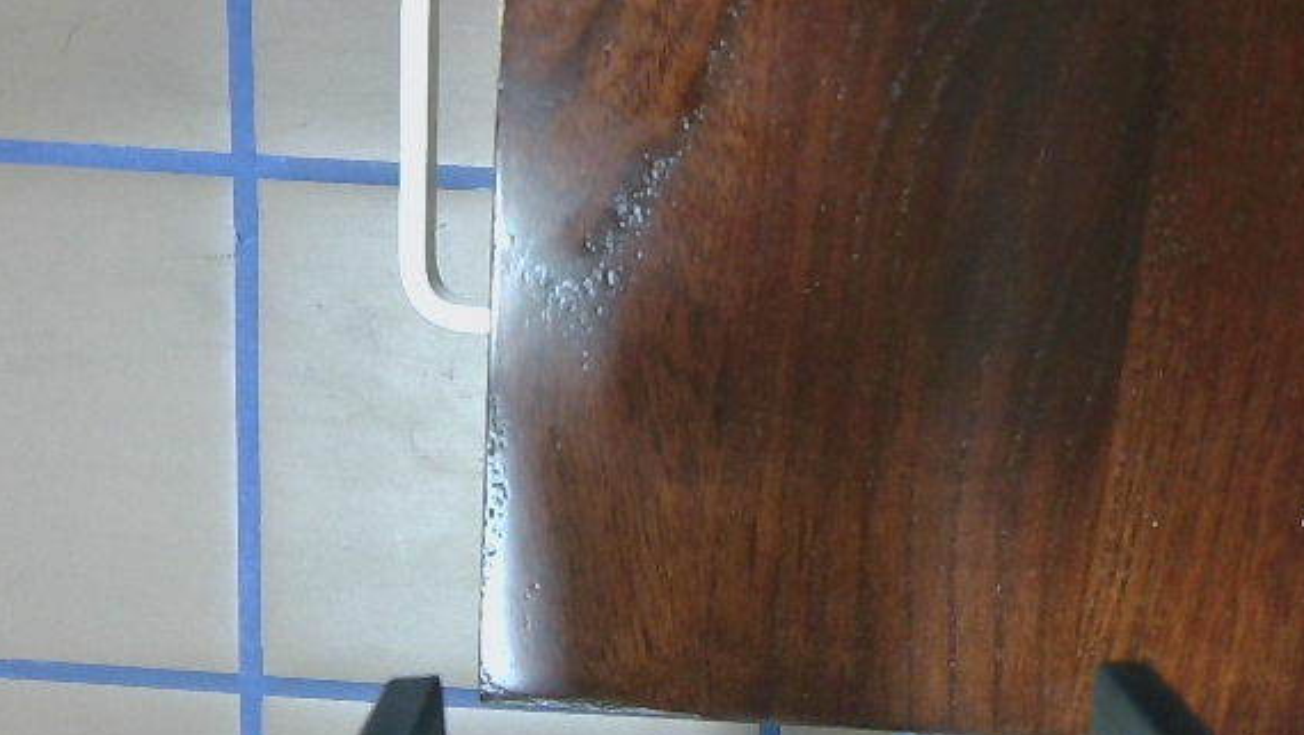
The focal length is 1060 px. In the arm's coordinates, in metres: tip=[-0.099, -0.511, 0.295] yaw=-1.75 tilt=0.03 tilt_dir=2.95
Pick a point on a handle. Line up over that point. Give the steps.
Handle: pixel (424, 104)
Going straight down, the gripper lands at: (734, 500)
Error right in the picture ≈ -0.086 m
Error up in the picture ≈ 0.098 m
Picture right, in the arm's axes = (cos(yaw), sin(yaw)) = (cos(-1.75), sin(-1.75)) = (-0.178, -0.984)
Picture up, in the arm's axes = (-sin(yaw), cos(yaw)) = (0.984, -0.178)
Move = error right · picture right + error up · picture up = -0.086 · (-0.178, -0.984) + 0.098 · (0.984, -0.178) = (0.112, 0.067) m
Target = tip + move = (-0.099, -0.511) + (0.112, 0.067) = (0.013, -0.444) m
Distance to move = √(0.112² + 0.067²) = 0.131 m
Lined up already (within 0.02 m)? 0.131 ≥ 0.02, so no
